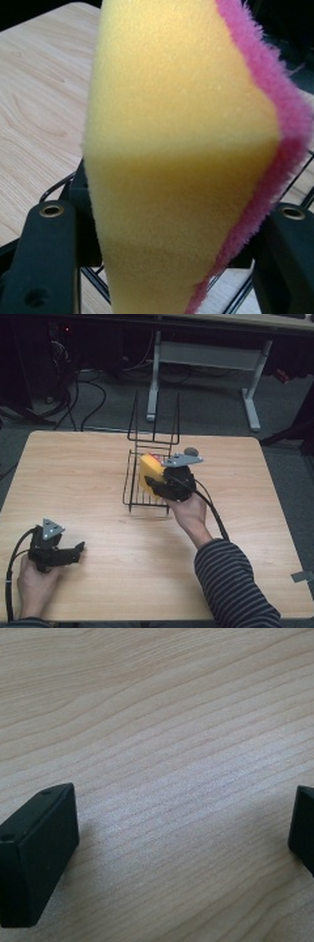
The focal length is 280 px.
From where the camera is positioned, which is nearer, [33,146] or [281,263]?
[281,263]

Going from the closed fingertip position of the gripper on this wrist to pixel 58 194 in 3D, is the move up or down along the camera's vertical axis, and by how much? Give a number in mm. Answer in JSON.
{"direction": "down", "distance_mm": 24}

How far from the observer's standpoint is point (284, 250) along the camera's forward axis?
66mm

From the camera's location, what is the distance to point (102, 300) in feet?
0.627

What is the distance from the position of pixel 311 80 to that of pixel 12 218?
162.1 centimetres

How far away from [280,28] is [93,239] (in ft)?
5.696

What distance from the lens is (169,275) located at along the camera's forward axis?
6.3cm

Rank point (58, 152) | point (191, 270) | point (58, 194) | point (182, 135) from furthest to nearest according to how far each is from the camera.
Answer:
1. point (58, 152)
2. point (58, 194)
3. point (191, 270)
4. point (182, 135)

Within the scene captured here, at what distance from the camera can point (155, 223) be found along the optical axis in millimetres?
49

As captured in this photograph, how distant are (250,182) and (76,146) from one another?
0.255m

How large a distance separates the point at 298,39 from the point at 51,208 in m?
1.603

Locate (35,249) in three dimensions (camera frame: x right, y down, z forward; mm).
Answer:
(-26, 20, 59)

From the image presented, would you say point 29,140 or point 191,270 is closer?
point 191,270

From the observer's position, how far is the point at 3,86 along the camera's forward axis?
13.12 inches

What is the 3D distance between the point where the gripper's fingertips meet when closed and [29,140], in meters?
0.212

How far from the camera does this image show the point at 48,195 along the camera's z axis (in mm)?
239

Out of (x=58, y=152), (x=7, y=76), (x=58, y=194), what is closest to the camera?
(x=58, y=194)

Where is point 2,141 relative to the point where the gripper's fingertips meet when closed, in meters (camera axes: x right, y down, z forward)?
(-0.157, -0.024, 0.164)

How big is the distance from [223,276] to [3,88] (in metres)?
0.316

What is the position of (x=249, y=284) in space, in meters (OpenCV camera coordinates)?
(0.064, 0.090, 0.205)

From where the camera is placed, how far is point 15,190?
241 mm

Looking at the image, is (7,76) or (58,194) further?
(7,76)

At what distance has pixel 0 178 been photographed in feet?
0.812

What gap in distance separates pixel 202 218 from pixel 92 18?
1.595 feet

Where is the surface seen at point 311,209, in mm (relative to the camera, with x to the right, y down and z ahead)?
(129, 45, 250)

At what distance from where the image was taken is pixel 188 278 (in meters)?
0.064

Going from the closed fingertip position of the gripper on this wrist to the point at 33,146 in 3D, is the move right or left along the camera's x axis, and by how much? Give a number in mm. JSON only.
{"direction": "left", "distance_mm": 123}
